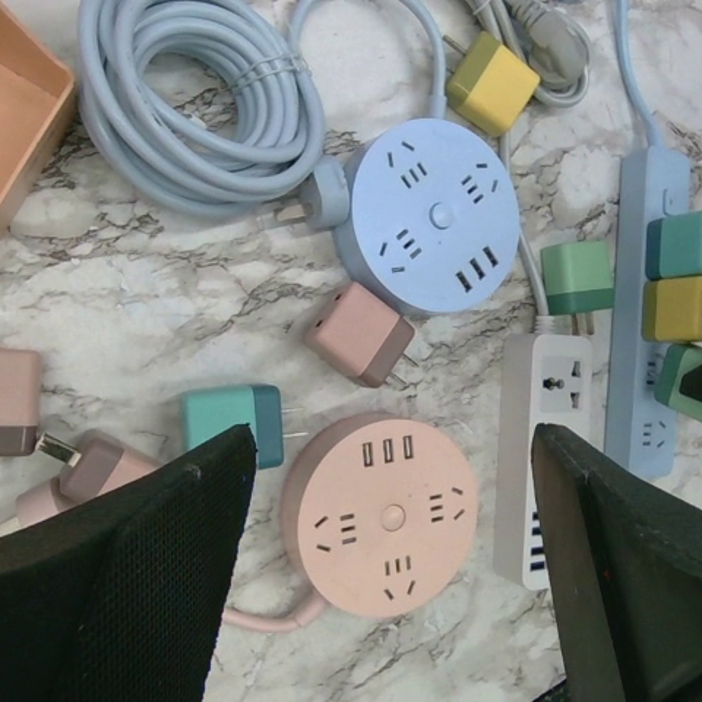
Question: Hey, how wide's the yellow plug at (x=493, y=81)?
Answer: That'd be about 4.4 cm.

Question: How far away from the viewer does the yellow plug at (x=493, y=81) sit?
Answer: The camera is 36.5 cm from the yellow plug at (x=493, y=81).

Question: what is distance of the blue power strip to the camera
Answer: Somewhere near 43.4 cm.

